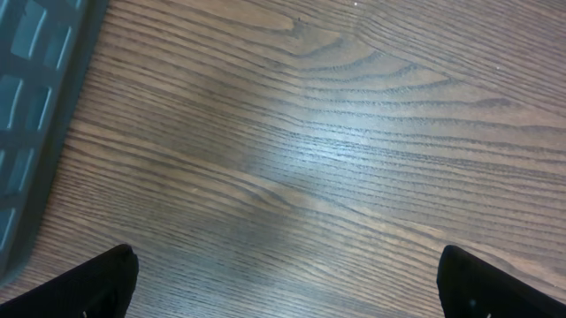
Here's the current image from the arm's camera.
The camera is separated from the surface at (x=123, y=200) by 8.4 inches.
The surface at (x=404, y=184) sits 9.0 inches from the camera.
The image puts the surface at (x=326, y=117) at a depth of 8.8 inches.
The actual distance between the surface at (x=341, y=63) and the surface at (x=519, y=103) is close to 6.0 inches.
